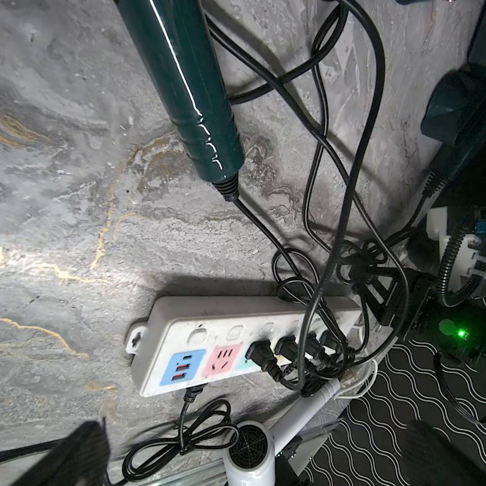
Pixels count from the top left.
If the gripper stays perfectly still, does the dark teal blow dryer at pixel [188, 92] have to move to the right to line up with it? Return a boolean.
true
Seen in this image, does the gripper lie right or left of the white power strip at pixel [163, 327]?
right
The dark teal blow dryer at pixel [188, 92] is where the white power strip at pixel [163, 327] needs to go. Does it have to move closer to the camera or farther from the camera?
closer
I need the gripper to get away from the dark teal blow dryer at pixel [188, 92]. In the image, should it go down or up?
down
Up or down: where is the white power strip at pixel [163, 327] in the image relative to the dark teal blow dryer at pixel [188, 92]?
down
